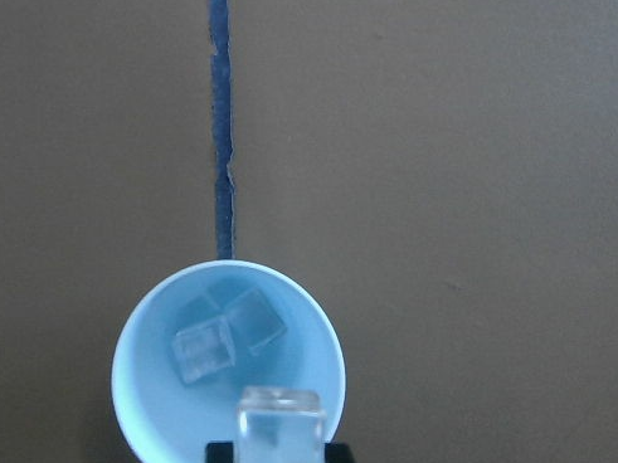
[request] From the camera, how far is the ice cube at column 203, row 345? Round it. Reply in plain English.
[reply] Maybe 26 centimetres.
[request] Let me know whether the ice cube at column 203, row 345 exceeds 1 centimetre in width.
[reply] yes
